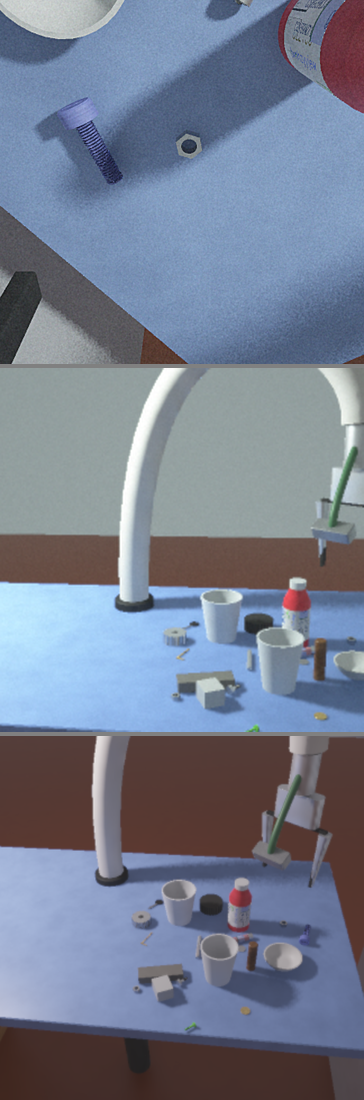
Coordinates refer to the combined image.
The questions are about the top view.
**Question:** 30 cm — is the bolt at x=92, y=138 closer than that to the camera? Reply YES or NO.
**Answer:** YES

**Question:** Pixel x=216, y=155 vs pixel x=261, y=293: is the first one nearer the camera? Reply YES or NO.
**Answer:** YES

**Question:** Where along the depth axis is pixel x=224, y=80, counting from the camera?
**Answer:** 22.0 cm

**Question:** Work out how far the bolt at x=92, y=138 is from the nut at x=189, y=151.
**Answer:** 6.4 cm

